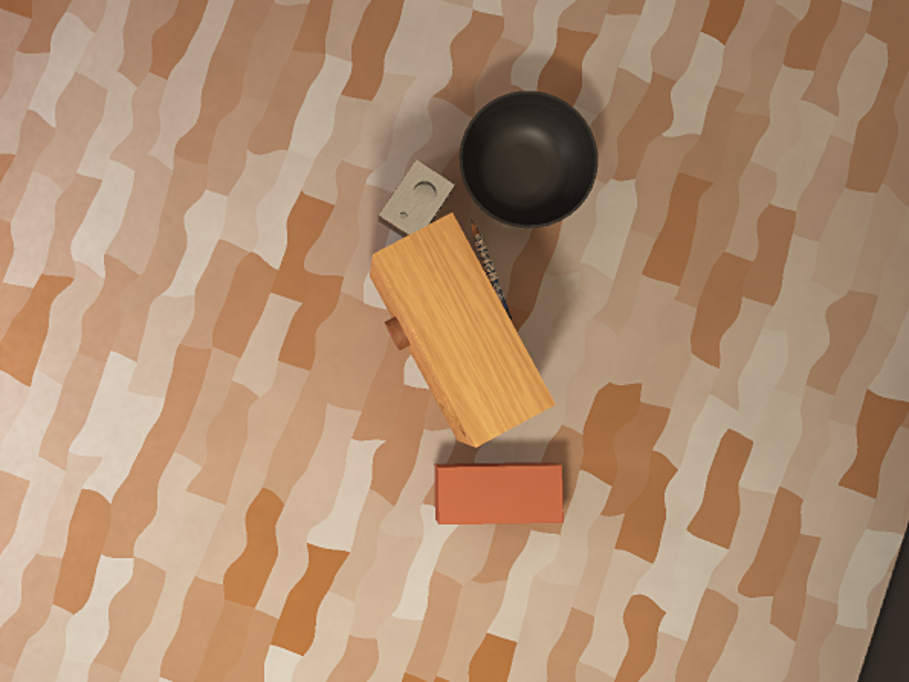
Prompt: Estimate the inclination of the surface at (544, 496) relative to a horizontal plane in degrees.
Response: 0 degrees

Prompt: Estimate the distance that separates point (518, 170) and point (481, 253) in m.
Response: 0.09 m

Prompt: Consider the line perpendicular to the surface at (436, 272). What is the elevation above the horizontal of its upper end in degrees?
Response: 90 degrees

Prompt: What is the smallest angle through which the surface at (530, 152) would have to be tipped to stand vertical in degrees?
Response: 88 degrees

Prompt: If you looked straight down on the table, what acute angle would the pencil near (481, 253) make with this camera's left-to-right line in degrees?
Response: 70 degrees

